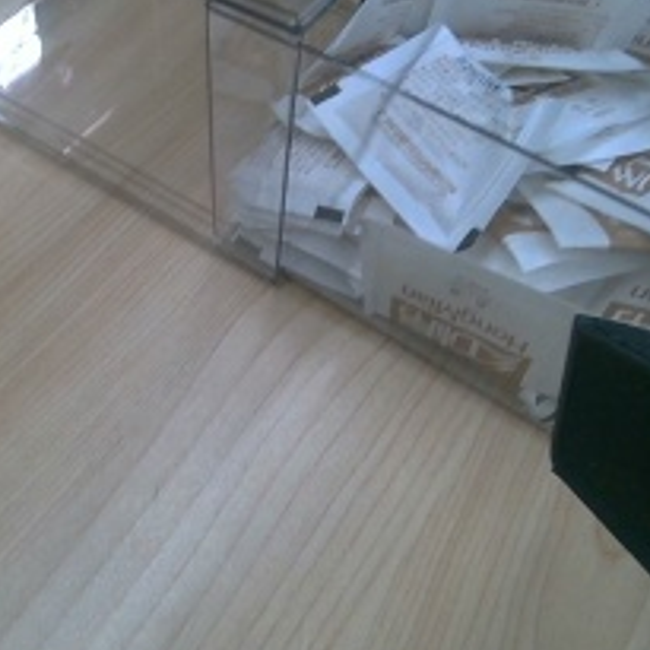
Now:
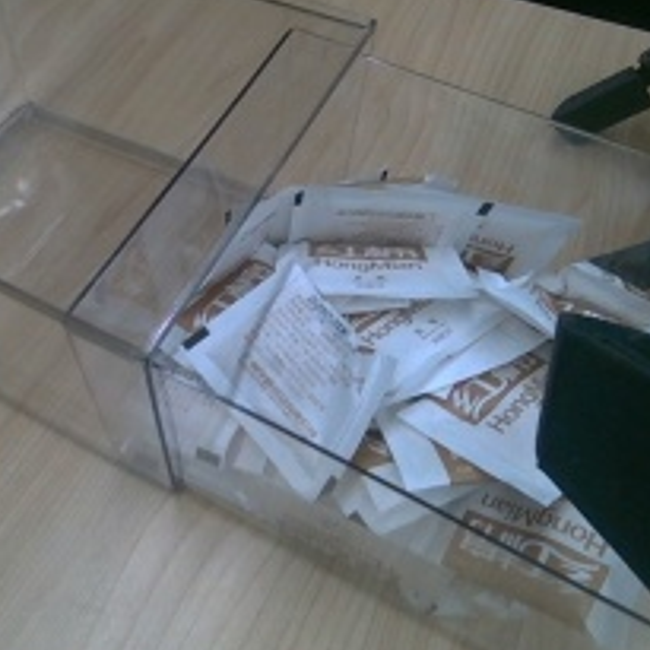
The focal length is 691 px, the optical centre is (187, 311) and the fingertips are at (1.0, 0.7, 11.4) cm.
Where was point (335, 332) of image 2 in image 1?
[485, 90]
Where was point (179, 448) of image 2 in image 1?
[295, 211]
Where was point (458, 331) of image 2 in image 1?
[622, 109]
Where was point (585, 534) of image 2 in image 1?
out of view
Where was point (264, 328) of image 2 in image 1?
[405, 84]
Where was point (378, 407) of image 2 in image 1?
[529, 170]
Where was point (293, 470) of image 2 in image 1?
[426, 226]
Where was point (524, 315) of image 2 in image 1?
out of view
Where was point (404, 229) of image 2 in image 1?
[560, 22]
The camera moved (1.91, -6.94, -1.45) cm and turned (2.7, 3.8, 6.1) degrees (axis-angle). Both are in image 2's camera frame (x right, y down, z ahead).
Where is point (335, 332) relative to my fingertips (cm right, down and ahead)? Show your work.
Match in image 1: (485, 90)
Lens distortion: small
With the camera's turn undone = (485, 90) rotated by (-2.7, -3.8, -6.1) degrees = (406, 104)
Disparity in y = 104 - 332 = -228 px
Pixels from centre = 104 - 311 = -207 px
Depth = (focal length * move down - pixels from centre * move ahead) / disparity = (691 * (-6.94) - (-207) * (-1.45)) / (-228) = (-4795.54 - 300.15) / (-228) = -5095.69 / (-228) = 22.3 cm
Right of the camera = (x - centre x) * depth / focal length = (335 - 187) * 22.3 / 691 = 4.8 cm
Down from the camera = (y - centre y) * depth / focal length = (332 - 311) * 22.3 / 691 = 0.7 cm
Offset = (right, down, depth) - fingertips = (4.8, 0.7, 22.3) - (1.0, 0.7, 11.4) = (3.8, 0.0, 10.9) cm
Between the fingers? no
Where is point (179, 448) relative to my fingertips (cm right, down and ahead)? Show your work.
Match in image 1: (295, 211)
Lens distortion: small
With the camera's turn undone = (295, 211) rotated by (-2.7, -3.8, -6.1) degrees = (239, 236)
Disparity in y = 236 - 448 = -212 px
Pixels from centre = 236 - 311 = -75 px
Depth = (focal length * move down - pixels from centre * move ahead) / disparity = (691 * (-6.94) - (-75) * (-1.45)) / (-212) = (-4795.54 - 108.75) / (-212) = -4904.29 / (-212) = 23.1 cm
Right of the camera = (x - centre x) * depth / focal length = (179 - 187) * 23.1 / 691 = -0.3 cm
Down from the camera = (y - centre y) * depth / focal length = (448 - 311) * 23.1 / 691 = 4.6 cm
Offset = (right, down, depth) - fingertips = (-0.3, 4.6, 23.1) - (1.0, 0.7, 11.4) = (-1.3, 3.9, 11.7) cm
Between the fingers? no
